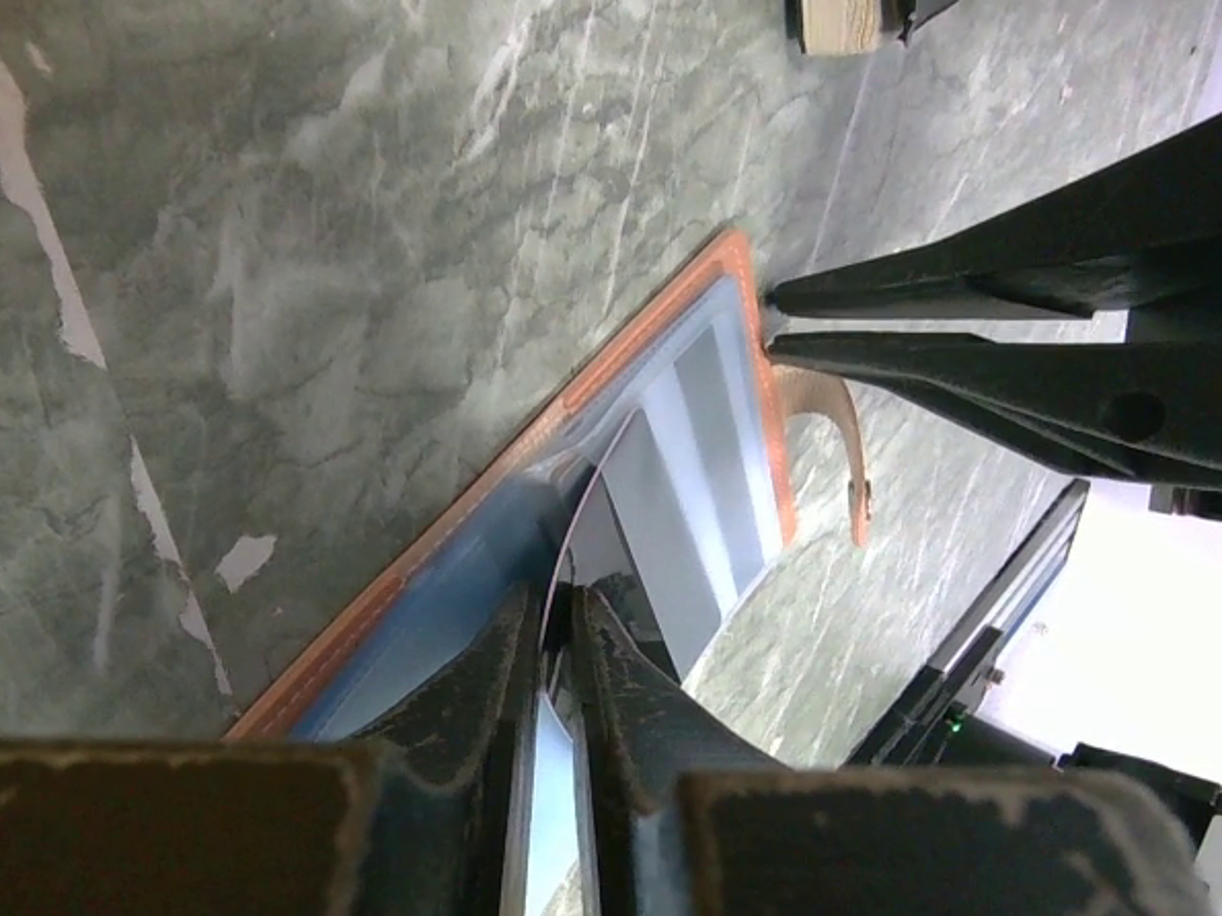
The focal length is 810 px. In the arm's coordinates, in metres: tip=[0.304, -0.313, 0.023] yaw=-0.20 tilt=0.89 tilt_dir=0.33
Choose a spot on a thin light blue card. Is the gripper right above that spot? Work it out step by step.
Thin light blue card: pixel (551, 822)
Where the gripper would land: (553, 590)
Offset right in the picture ≈ 0.004 m
Offset up in the picture ≈ -0.070 m
Picture right, in the arm's axes = (cos(yaw), sin(yaw)) = (cos(-0.20), sin(-0.20)) = (0.980, -0.199)
Picture up, in the arm's axes = (-sin(yaw), cos(yaw)) = (0.199, 0.980)
Move = offset right × picture right + offset up × picture up = 0.004 × (0.980, -0.199) + (-0.070) × (0.199, 0.980) = (-0.010, -0.069) m
Goal = tip + move = (0.304, -0.313) + (-0.010, -0.069) = (0.294, -0.382) m
Distance to move = √((-0.010)² + (-0.069)²) = 0.070 m
Lined up (within 0.02 m)? 0.070 ≥ 0.02, so no
